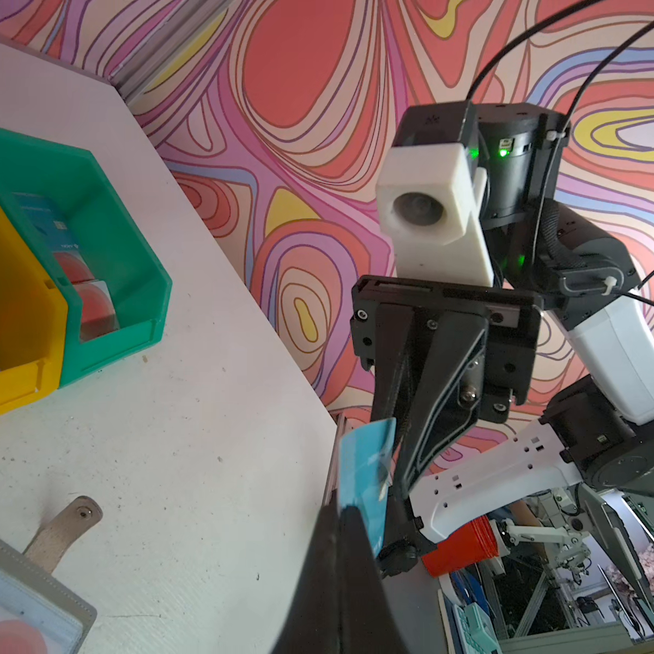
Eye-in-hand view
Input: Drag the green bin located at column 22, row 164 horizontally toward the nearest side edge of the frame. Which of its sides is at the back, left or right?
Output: right
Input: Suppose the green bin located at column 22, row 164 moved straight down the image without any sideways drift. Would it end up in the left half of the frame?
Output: yes
